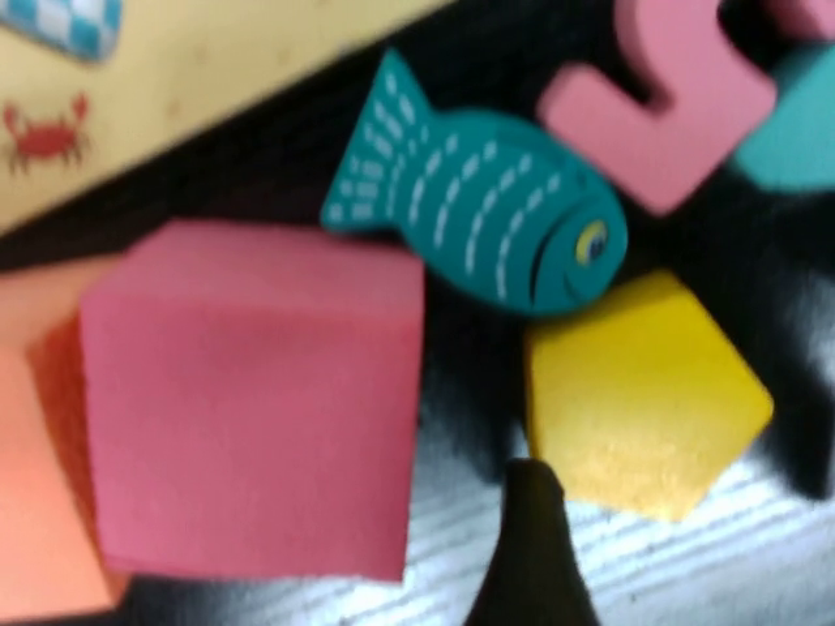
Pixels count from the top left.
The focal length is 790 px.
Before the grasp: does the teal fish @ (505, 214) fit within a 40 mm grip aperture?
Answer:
Yes
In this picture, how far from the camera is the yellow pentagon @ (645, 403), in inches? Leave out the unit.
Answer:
5
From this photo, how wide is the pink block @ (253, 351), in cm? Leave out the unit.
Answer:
4
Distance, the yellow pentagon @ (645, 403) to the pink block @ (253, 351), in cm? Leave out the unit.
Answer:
6
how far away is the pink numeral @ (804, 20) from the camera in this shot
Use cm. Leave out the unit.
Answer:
11
